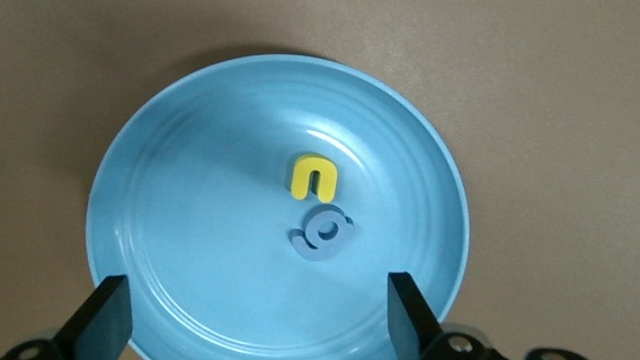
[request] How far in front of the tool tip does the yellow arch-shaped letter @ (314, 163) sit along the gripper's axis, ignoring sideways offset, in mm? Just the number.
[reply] 69
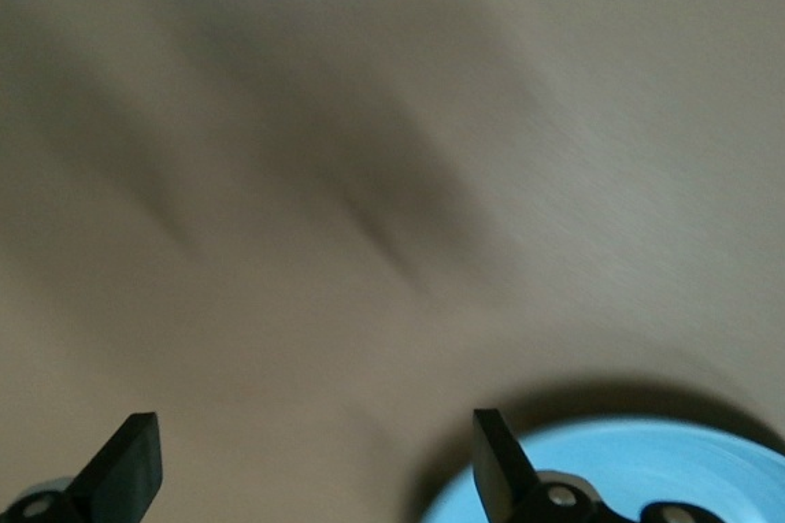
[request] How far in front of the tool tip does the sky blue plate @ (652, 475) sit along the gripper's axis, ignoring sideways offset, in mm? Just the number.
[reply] 61
